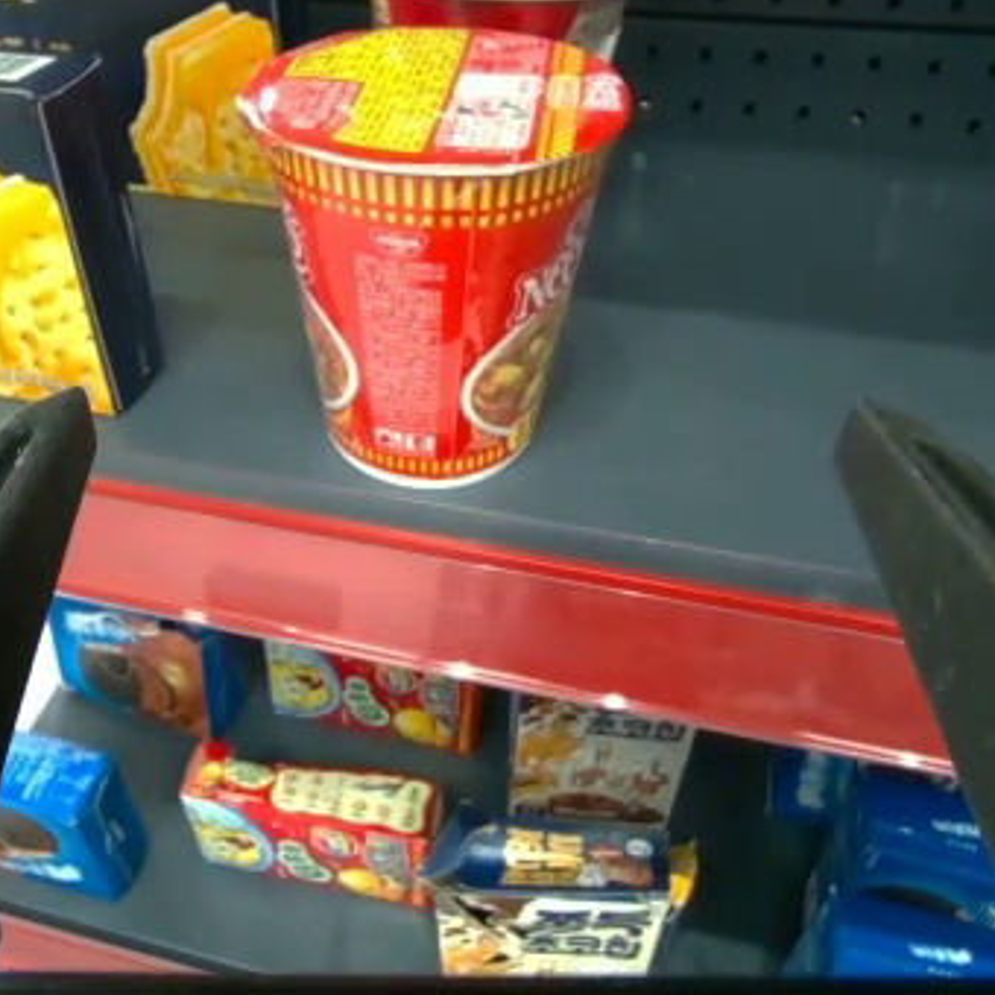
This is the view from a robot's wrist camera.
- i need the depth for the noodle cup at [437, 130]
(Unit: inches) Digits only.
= 8.6
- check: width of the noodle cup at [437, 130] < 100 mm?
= yep
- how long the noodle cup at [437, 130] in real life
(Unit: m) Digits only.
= 0.121
